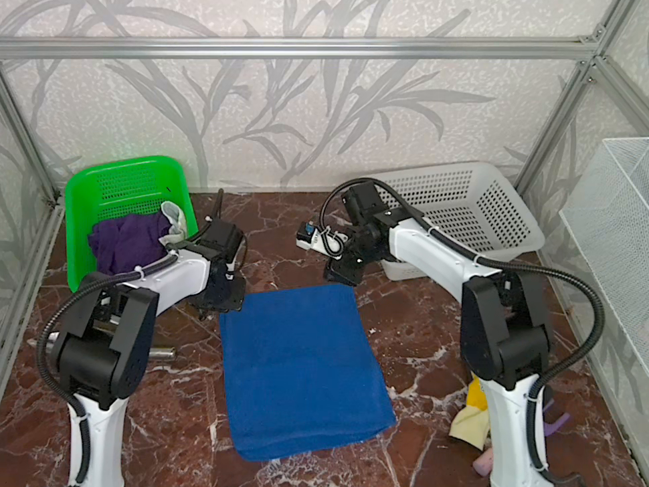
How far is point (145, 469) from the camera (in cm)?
82.5
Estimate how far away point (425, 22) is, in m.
0.955
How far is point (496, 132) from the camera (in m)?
1.159
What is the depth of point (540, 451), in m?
0.624
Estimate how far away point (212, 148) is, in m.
1.189
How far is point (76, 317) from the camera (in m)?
0.563
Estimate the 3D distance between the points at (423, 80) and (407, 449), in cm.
74.0
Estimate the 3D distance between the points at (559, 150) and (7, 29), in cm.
120.9
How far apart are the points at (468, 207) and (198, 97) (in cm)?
69.5
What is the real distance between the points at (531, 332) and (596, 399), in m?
0.476
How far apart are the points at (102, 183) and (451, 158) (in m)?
0.860
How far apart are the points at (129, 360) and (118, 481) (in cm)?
22.7
